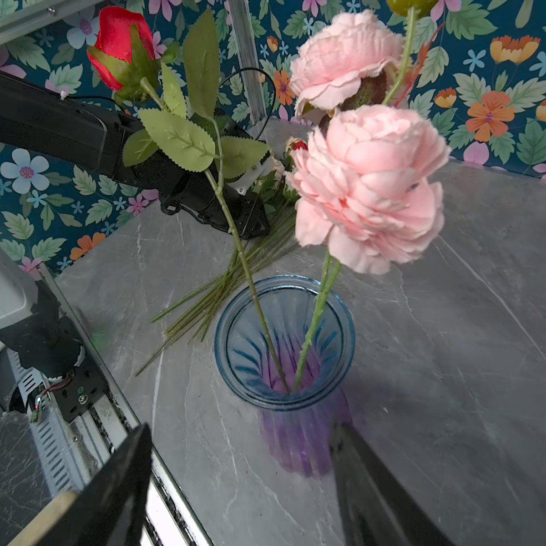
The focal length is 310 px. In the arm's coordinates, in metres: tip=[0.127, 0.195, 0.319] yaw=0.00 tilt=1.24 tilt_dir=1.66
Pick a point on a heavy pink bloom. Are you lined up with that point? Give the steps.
Heavy pink bloom: pixel (370, 209)
Spot straight below the gripper: (315, 532)
Gap right in the picture ≈ 0.061 m
Gap up in the picture ≈ 0.074 m
Picture right, in the arm's axes = (cos(yaw), sin(yaw)) = (cos(0.00), sin(0.00)) = (1.000, 0.000)
Picture up, in the arm's axes = (-sin(yaw), cos(yaw)) = (0.000, 1.000)
Move = gap right * picture right + gap up * picture up = 0.061 * (1.000, 0.000) + 0.074 * (0.000, 1.000) = (0.061, 0.074) m
New position = tip + move = (0.127, 0.195) + (0.061, 0.074) = (0.188, 0.269) m
Length of the move = sqrt(0.061^2 + 0.074^2) = 0.096 m
Lined up (within 0.02 m)? 0.096 >= 0.02, so no
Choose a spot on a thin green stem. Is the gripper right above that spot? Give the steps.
Thin green stem: pixel (300, 366)
Spot straight below the gripper: (315, 532)
Gap right in the picture ≈ 0.016 m (measured in the arm's xy plane; from this camera angle, the point appears left of the landing spot)
Gap up in the picture ≈ 0.093 m
Picture right, in the arm's axes = (cos(yaw), sin(yaw)) = (cos(0.00), sin(0.00)) = (1.000, 0.000)
Picture up, in the arm's axes = (-sin(yaw), cos(yaw)) = (0.000, 1.000)
Move = gap right * picture right + gap up * picture up = 0.016 * (1.000, 0.000) + 0.093 * (0.000, 1.000) = (0.016, 0.093) m
New position = tip + move = (0.127, 0.195) + (0.016, 0.093) = (0.143, 0.288) m
Length of the move = sqrt(0.016^2 + 0.093^2) = 0.094 m
Lined up (within 0.02 m)? 0.094 >= 0.02, so no
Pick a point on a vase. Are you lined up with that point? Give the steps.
Vase: pixel (294, 410)
Spot straight below the gripper: (315, 532)
Gap right in the picture ≈ 0.011 m (measured in the arm's xy plane; from this camera angle, the point appears left of the landing spot)
Gap up in the picture ≈ 0.039 m
Picture right, in the arm's axes = (cos(yaw), sin(yaw)) = (cos(0.00), sin(0.00)) = (1.000, 0.000)
Picture up, in the arm's axes = (-sin(yaw), cos(yaw)) = (0.000, 1.000)
Move = gap right * picture right + gap up * picture up = 0.011 * (1.000, 0.000) + 0.039 * (0.000, 1.000) = (0.011, 0.039) m
New position = tip + move = (0.127, 0.195) + (0.011, 0.039) = (0.138, 0.234) m
Length of the move = sqrt(0.011^2 + 0.039^2) = 0.041 m
Lined up (within 0.02 m)? 0.041 >= 0.02, so no
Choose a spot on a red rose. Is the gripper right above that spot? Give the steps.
Red rose: pixel (118, 19)
Spot straight below the gripper: (315, 532)
Gap right in the picture ≈ -0.078 m
Gap up in the picture ≈ 0.273 m
Picture right, in the arm's axes = (cos(yaw), sin(yaw)) = (cos(0.00), sin(0.00)) = (1.000, 0.000)
Picture up, in the arm's axes = (-sin(yaw), cos(yaw)) = (0.000, 1.000)
Move = gap right * picture right + gap up * picture up = -0.078 * (1.000, 0.000) + 0.273 * (0.000, 1.000) = (-0.078, 0.273) m
New position = tip + move = (0.127, 0.195) + (-0.078, 0.273) = (0.049, 0.468) m
Length of the move = sqrt((-0.078)^2 + 0.273^2) = 0.284 m
Lined up (within 0.02 m)? 0.284 >= 0.02, so no
